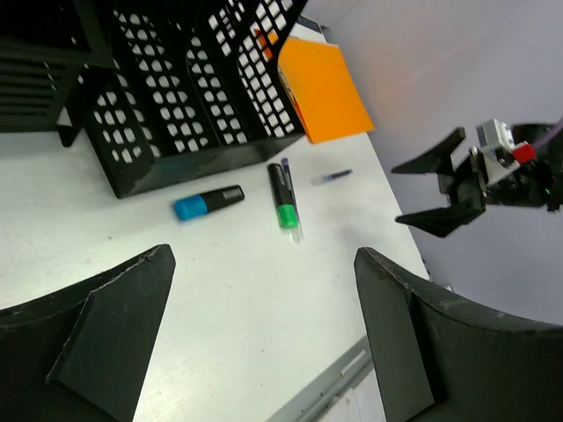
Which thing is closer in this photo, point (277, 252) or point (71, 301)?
point (71, 301)

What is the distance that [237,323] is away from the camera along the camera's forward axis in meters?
0.41

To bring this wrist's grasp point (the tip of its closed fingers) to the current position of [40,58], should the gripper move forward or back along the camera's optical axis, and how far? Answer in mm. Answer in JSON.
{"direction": "forward", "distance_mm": 74}

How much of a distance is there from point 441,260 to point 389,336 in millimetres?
840

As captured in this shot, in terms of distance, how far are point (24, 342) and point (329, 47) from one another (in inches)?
36.47

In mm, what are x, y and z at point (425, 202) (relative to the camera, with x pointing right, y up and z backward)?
(371, 29, -848)

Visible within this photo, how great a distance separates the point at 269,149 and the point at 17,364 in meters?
0.43

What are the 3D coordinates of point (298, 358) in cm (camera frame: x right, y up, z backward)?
(3.1, -18.9, -45.1)

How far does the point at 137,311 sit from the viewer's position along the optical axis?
0.373 feet

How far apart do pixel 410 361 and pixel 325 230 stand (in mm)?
503

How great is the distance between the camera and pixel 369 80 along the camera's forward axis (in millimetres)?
886

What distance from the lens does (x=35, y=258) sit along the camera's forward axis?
29.2 cm

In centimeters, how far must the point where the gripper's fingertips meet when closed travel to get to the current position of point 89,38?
22.0

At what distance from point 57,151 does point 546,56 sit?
843 mm

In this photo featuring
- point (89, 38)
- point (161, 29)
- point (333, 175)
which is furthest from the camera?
point (333, 175)

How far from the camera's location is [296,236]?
1.748 ft

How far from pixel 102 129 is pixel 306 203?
0.34 meters

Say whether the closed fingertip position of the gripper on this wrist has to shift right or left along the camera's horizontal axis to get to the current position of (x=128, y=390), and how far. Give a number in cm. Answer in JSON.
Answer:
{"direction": "left", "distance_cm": 4.1}

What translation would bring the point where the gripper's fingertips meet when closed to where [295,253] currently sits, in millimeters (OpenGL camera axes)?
(36, -42, -368)

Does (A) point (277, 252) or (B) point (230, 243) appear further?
(A) point (277, 252)

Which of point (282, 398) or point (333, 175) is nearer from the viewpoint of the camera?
point (282, 398)

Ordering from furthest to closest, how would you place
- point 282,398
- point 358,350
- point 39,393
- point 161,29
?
point 358,350
point 161,29
point 282,398
point 39,393

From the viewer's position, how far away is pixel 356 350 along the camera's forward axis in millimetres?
538

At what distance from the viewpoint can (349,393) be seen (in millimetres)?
486

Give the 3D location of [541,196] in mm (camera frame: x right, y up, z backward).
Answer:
(375, 25, -480)

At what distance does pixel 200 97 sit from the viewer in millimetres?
471

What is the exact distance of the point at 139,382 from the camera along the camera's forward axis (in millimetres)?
115
